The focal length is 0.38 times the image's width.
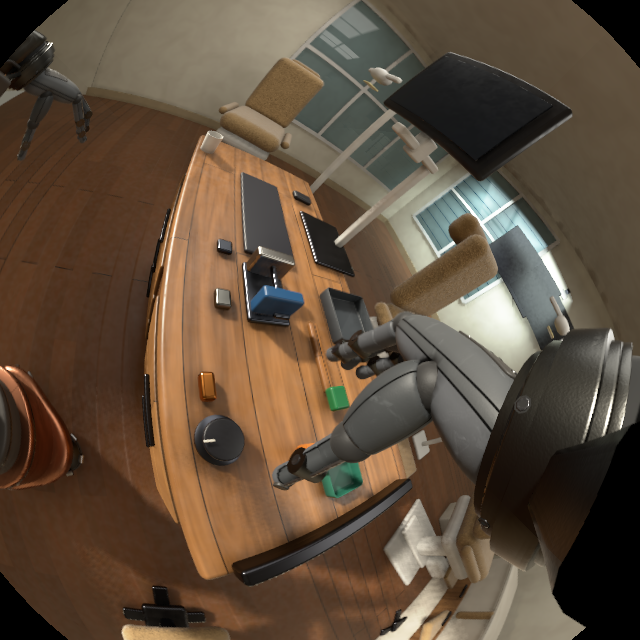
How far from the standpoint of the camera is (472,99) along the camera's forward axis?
40.1cm

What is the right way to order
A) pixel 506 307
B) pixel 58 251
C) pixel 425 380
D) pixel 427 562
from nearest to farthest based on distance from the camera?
pixel 425 380 < pixel 58 251 < pixel 427 562 < pixel 506 307

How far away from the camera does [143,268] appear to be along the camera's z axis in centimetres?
125.7

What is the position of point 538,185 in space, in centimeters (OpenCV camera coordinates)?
(357.9, -220.3, 243.3)

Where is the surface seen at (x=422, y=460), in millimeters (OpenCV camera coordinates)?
(1105, 1515, 2186)

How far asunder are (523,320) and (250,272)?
441.6 centimetres

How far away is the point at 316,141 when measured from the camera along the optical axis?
11.031 feet

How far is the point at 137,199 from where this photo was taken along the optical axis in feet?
4.568

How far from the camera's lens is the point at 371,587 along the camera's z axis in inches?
41.17

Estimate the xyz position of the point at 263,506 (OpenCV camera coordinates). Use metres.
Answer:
(-0.107, 0.352, 0.361)

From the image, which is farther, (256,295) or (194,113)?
(194,113)

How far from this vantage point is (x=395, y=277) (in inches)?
159.72

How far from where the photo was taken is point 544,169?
6.299 ft

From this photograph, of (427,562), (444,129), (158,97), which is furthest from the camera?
(158,97)

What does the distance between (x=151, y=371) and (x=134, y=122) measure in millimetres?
3257

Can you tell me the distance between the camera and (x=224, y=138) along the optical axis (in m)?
1.613

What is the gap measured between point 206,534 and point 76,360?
1149 millimetres

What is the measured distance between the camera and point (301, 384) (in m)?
0.572

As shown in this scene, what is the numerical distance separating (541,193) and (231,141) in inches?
181.23

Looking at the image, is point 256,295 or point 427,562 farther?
point 427,562

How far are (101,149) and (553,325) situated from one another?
6.139 metres

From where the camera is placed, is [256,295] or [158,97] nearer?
[256,295]

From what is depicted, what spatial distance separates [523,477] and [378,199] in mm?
5680
